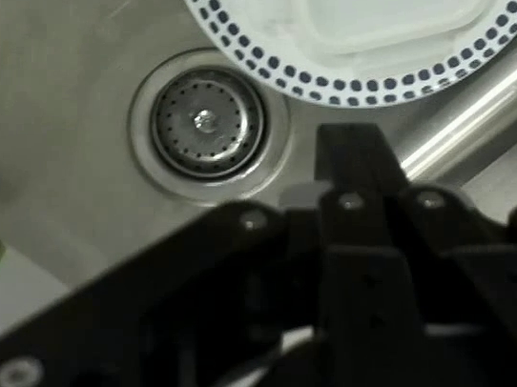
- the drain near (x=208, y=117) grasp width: 0.079 m.
